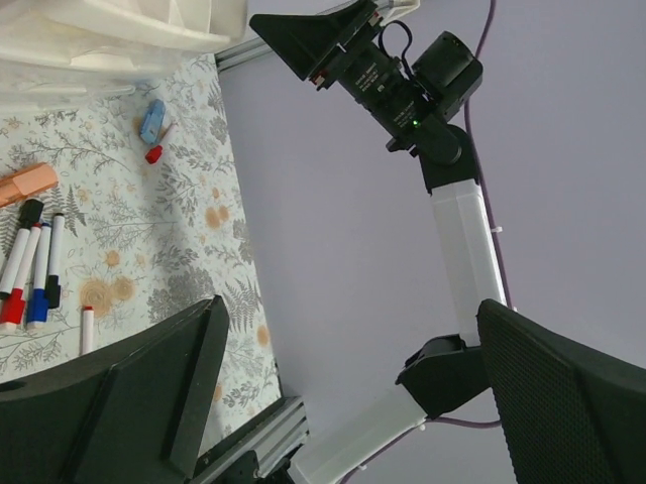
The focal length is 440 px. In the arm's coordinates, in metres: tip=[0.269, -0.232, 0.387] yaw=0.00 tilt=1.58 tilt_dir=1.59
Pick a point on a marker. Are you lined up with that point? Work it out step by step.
Marker: pixel (30, 212)
Going straight down, the gripper lands: left of the picture
Offset right in the picture ≈ 0.050 m
Offset up in the picture ≈ 0.223 m
Picture right, in the arm's axes = (cos(yaw), sin(yaw)) = (cos(0.00), sin(0.00)) = (1.000, 0.000)
Picture up, in the arm's axes = (-sin(yaw), cos(yaw)) = (0.000, 1.000)
Move = offset right × picture right + offset up × picture up = 0.050 × (1.000, 0.000) + 0.223 × (0.000, 1.000) = (0.050, 0.223) m
Target = tip + move = (0.269, -0.232) + (0.050, 0.223) = (0.319, -0.009) m
Distance to move = √(0.050² + 0.223²) = 0.229 m
Lined up (within 0.02 m)? 0.229 ≥ 0.02, so no
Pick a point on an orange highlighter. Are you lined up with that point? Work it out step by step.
Orange highlighter: pixel (12, 189)
Going straight down, the gripper lands: left of the picture
Offset right in the picture ≈ 0.025 m
Offset up in the picture ≈ 0.231 m
Picture right, in the arm's axes = (cos(yaw), sin(yaw)) = (cos(0.00), sin(0.00)) = (1.000, 0.000)
Picture up, in the arm's axes = (-sin(yaw), cos(yaw)) = (0.000, 1.000)
Move = offset right × picture right + offset up × picture up = 0.025 × (1.000, 0.000) + 0.231 × (0.000, 1.000) = (0.025, 0.231) m
Target = tip + move = (0.269, -0.232) + (0.025, 0.231) = (0.294, -0.001) m
Distance to move = √(0.025² + 0.231²) = 0.232 m
Lined up (within 0.02 m)? 0.232 ≥ 0.02, so no
